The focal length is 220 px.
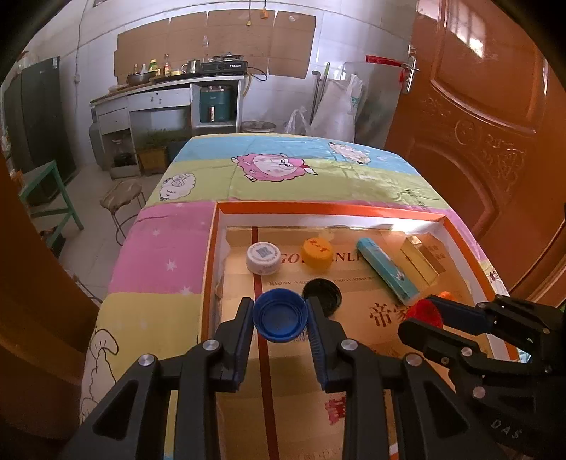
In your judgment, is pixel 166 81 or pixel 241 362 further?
pixel 166 81

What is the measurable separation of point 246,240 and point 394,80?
1455 mm

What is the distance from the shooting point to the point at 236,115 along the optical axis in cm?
133.9

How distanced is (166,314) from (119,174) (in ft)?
6.320

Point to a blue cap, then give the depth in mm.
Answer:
(279,318), 116 mm

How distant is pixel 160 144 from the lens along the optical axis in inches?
54.67

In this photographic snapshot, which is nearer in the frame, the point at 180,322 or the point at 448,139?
the point at 180,322

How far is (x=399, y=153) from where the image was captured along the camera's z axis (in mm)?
789

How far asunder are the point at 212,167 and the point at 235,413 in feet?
1.050

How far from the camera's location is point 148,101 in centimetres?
101.7

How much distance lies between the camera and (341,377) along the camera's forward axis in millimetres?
66

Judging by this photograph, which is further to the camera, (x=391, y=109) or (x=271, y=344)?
(x=391, y=109)

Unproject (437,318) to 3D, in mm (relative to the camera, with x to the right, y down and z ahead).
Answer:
(109, 50, 118)

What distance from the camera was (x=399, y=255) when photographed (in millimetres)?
218

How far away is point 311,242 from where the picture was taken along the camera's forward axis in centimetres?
19.9

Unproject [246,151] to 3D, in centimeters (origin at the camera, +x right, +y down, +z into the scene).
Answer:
(-6.3, -17.4, 36.6)

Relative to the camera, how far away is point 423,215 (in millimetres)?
236

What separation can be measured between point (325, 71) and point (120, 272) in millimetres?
2050
